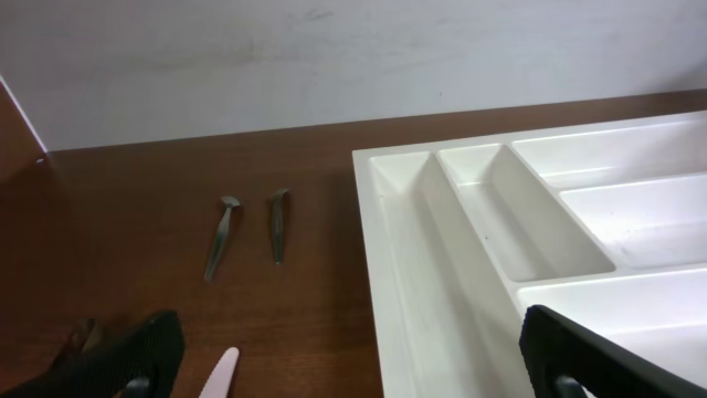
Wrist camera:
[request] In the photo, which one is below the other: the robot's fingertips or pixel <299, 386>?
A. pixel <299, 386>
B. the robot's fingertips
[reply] A.
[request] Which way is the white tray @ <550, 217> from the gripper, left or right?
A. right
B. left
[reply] A.
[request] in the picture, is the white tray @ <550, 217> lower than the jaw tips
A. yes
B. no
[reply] B.
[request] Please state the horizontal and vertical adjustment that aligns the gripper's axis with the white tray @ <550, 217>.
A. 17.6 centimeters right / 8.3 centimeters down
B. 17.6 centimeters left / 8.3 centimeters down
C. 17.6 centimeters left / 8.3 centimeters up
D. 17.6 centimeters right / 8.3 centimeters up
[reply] A.
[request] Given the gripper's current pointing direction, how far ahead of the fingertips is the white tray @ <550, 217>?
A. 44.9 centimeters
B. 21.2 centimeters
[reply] B.
